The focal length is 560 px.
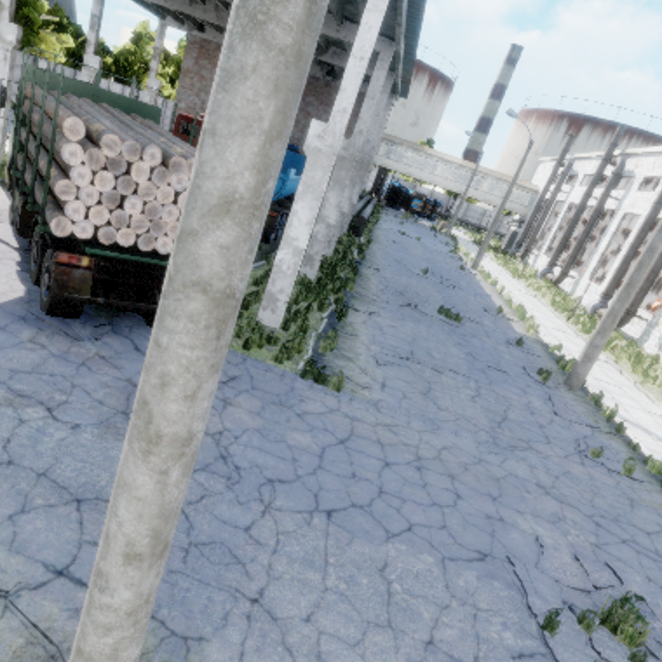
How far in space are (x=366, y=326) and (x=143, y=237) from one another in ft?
29.6

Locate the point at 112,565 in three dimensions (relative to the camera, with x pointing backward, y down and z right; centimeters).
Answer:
(-304, 138, -129)

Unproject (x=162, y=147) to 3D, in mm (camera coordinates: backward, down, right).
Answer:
(-9872, -3178, -2994)

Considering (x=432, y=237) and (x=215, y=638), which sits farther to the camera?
(x=432, y=237)

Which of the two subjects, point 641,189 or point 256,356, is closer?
point 256,356

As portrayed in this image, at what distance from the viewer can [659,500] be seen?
12366 millimetres

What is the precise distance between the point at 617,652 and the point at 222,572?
5.05 m

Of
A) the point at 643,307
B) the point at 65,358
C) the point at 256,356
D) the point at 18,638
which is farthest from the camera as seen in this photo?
the point at 643,307

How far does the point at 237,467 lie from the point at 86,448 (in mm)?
2099

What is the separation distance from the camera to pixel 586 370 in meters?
18.6

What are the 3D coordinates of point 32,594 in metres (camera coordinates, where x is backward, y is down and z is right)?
(-4.67, 2.42, -2.74)

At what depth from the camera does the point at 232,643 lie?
16.4ft

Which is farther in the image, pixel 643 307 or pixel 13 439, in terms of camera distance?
pixel 643 307

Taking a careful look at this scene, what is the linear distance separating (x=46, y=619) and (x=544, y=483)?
938 cm

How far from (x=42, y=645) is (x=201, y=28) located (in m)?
29.6

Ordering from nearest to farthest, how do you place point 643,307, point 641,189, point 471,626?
point 471,626, point 643,307, point 641,189

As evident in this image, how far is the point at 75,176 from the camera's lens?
28.7 ft

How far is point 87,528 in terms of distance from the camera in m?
5.67

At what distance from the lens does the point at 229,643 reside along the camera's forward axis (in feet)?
16.4

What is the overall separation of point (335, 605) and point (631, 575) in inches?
215

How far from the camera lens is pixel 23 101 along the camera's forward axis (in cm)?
1198

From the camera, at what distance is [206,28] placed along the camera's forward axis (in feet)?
103

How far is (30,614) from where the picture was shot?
4458mm
